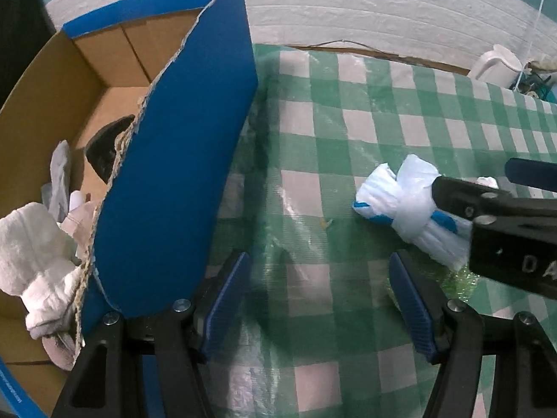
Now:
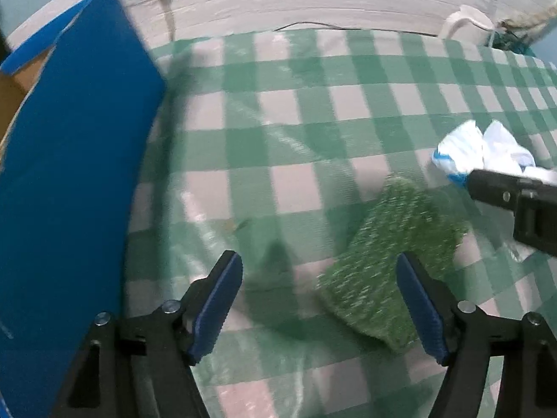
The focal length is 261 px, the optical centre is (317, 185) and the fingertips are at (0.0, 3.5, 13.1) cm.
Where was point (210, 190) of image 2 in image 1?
[304, 189]
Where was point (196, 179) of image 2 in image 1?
[291, 177]
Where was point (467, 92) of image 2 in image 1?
[502, 133]
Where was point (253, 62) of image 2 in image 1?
[337, 80]
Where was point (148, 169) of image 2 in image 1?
[238, 161]
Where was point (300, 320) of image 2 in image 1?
[372, 309]
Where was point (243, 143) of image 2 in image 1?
[331, 152]
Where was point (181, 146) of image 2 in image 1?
[276, 146]
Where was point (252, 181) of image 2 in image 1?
[339, 187]
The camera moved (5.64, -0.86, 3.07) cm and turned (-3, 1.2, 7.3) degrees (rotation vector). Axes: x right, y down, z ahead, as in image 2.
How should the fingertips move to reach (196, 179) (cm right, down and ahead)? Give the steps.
Same point in image 1: (291, 177)
Lens distortion: too large to triangulate
Depth by eye ≈ 16.2 cm
Right of the camera ≈ -8.1 cm
Down from the camera ≈ -0.4 cm
Offset = (right, down, depth) - fingertips = (-8.1, -0.4, 16.2) - (0.0, 3.5, 13.1) = (-8.1, -3.9, 3.1) cm
Would the fingertips close on that exact spot? no
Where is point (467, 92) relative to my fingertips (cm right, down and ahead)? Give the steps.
Same point in image 1: (502, 133)
Lens distortion: too large to triangulate
Depth by eye ≈ 24.0 cm
Right of the camera ≈ 16.5 cm
Down from the camera ≈ -10.1 cm
Offset = (right, down, depth) - fingertips = (16.5, -10.1, 24.0) - (0.0, 3.5, 13.1) = (16.5, -13.6, 10.9) cm
Would the fingertips close on that exact spot? no
